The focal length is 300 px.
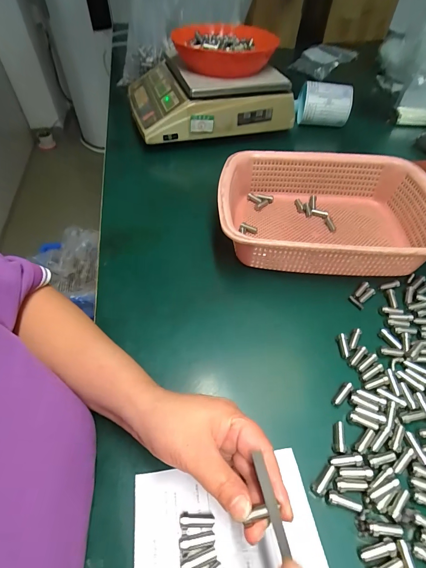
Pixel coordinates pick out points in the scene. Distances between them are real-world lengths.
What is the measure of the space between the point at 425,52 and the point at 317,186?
1.601 ft

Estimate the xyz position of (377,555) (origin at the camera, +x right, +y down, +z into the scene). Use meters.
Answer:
(0.124, 0.205, 0.226)

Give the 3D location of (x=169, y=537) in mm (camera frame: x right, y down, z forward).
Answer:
(-34, 198, 234)

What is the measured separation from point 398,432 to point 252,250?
0.238m

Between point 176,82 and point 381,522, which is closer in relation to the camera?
point 381,522

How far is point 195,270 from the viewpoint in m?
0.413

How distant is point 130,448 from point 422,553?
9.55 inches

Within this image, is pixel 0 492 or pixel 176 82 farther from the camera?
pixel 176 82

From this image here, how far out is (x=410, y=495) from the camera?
25.0 cm

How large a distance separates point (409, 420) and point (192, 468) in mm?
220

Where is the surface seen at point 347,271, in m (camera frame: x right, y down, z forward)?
(0.176, -0.016, 0.393)

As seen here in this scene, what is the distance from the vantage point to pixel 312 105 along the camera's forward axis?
663mm

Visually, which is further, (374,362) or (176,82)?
(176,82)

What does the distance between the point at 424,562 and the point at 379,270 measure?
28.3 centimetres

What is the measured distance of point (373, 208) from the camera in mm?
490

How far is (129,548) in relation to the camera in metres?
0.227

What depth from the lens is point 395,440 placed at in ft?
0.907

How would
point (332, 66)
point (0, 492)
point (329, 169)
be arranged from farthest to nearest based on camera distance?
point (332, 66) > point (329, 169) > point (0, 492)

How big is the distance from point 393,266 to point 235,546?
1.120ft

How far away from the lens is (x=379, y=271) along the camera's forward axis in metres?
0.388

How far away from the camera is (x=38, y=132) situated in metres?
2.108

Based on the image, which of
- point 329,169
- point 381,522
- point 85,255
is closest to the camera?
point 381,522

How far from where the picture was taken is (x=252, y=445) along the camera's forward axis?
0.219 meters
